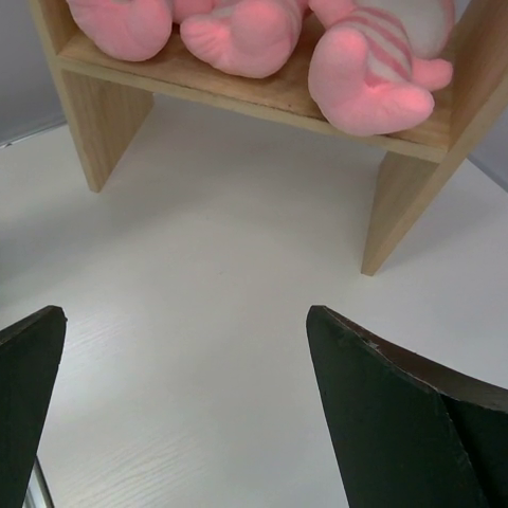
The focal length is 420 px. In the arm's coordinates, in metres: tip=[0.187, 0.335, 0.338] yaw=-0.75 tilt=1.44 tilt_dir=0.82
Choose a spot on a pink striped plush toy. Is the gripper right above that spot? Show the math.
Pink striped plush toy: at (246, 37)
Spot straight below the gripper: (185, 448)
Offset right in the image: about 0.044 m
Offset up in the image: about 0.258 m
Image right, in the arm's axes = (cos(yaw), sin(yaw)) = (cos(-0.75), sin(-0.75)) = (0.732, -0.682)
Image up, in the arm's axes = (-sin(yaw), cos(yaw)) = (0.682, 0.732)
Move = offset right * image right + offset up * image up = 0.044 * (0.732, -0.682) + 0.258 * (0.682, 0.732) = (0.208, 0.159) m
New position = tip + move = (0.187, 0.335) + (0.208, 0.159) = (0.395, 0.494) m
Distance to move = sqrt(0.208^2 + 0.159^2) = 0.262 m
Lined up (within 0.02 m)? 0.262 >= 0.02, so no
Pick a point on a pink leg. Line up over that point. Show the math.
Pink leg: at (130, 31)
Spot straight below the gripper: (185, 448)
Offset right in the image: about -0.052 m
Offset up in the image: about 0.289 m
Image right, in the arm's axes = (cos(yaw), sin(yaw)) = (cos(-0.75), sin(-0.75)) = (0.732, -0.682)
Image up, in the arm's axes = (-sin(yaw), cos(yaw)) = (0.682, 0.732)
Move = offset right * image right + offset up * image up = -0.052 * (0.732, -0.682) + 0.289 * (0.682, 0.732) = (0.159, 0.247) m
New position = tip + move = (0.187, 0.335) + (0.159, 0.247) = (0.346, 0.582) m
Distance to move = sqrt(0.159^2 + 0.247^2) = 0.294 m
Lined up before moving (within 0.02 m)? 0.294 >= 0.02, so no
